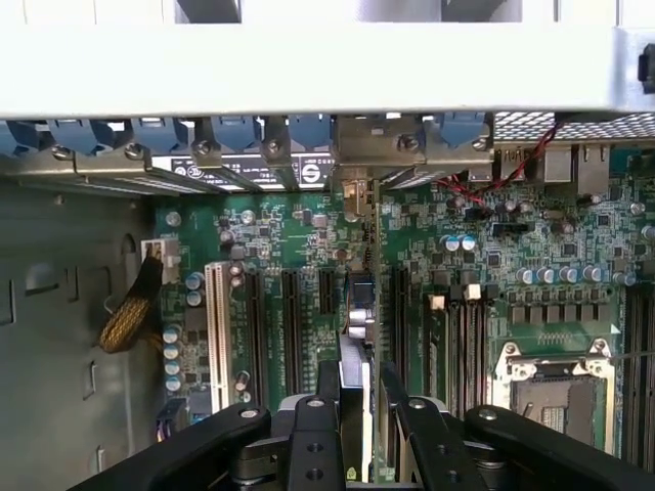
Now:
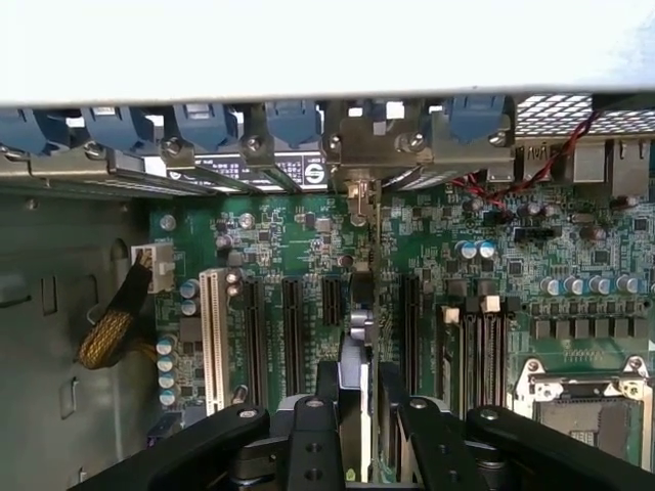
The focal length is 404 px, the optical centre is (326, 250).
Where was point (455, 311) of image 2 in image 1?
[441, 298]
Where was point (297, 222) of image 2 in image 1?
[295, 218]
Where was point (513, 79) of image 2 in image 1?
[493, 100]
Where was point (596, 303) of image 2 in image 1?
[565, 291]
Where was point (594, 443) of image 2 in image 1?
[565, 419]
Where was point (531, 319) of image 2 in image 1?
[508, 306]
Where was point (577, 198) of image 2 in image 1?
[548, 197]
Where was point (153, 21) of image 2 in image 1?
[216, 51]
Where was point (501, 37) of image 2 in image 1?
[484, 68]
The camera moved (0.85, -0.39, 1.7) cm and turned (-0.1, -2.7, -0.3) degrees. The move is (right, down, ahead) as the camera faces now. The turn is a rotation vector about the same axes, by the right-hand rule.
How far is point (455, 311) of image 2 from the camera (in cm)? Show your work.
In image 1: (441, 298)
Lens distortion: small
Without the rotation = (441, 298) rotated by (0.1, 2.7, 0.3) degrees = (462, 299)
Parallax in y = 299 - 311 = -12 px
Pixels from centre = 299 - 250 = 49 px
Depth = (focal length × move down - pixels from centre × move ahead) / parallax = (404 × (-0.39) - 49 × 1.7) / (-12) = (-157.56 - 83.3) / (-12) = -240.86 / (-12) = 20.1 cm
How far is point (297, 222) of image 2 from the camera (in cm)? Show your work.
In image 1: (295, 218)
Lens distortion: small
Without the rotation = (295, 218) rotated by (0.1, 2.7, 0.3) degrees = (314, 217)
Parallax in x = 314 - 297 = 17 px
Pixels from centre = 314 - 326 = -12 px
Depth = (focal length × move right - pixels from centre × move ahead) / parallax = (404 × 0.85 - (-12) × 1.7) / 17 = (343.4 - (-20.4)) / 17 = 363.8 / 17 = 21.4 cm
